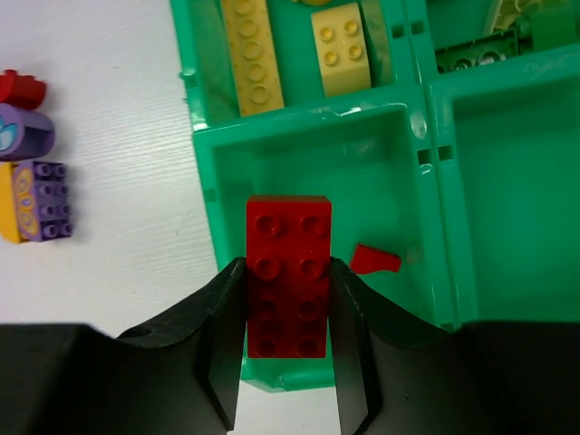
Q1. Would the small red lego seen at [369, 260] have to move rightward in the image to sit directly above or below the purple lego seen at [39, 181]?
A1. No.

Q2. In image coordinates where y increases downward, which object has the bigger y value: the purple lego seen at [39, 181] or the small red lego seen at [369, 260]?
A2. The small red lego.

Q3. Were the purple lego seen at [39, 181] and the small red lego seen at [369, 260] swapped, would the camera then see the small red lego seen at [369, 260] to the right or left of the purple lego seen at [39, 181]?
A3. Left.

